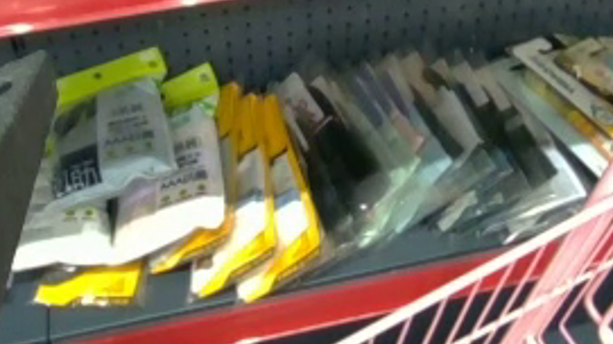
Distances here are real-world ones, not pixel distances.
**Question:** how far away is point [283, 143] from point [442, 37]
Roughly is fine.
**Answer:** My estimate is 26 cm.

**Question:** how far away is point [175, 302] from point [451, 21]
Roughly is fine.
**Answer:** My estimate is 46 cm.

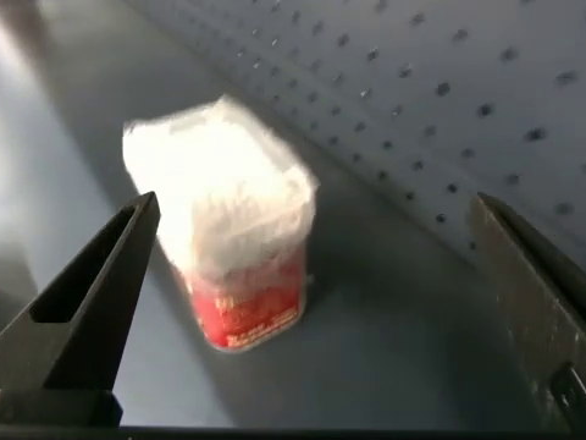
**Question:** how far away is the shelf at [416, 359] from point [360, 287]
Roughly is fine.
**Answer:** My estimate is 5 cm.

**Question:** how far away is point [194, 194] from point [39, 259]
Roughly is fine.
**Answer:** My estimate is 15 cm.

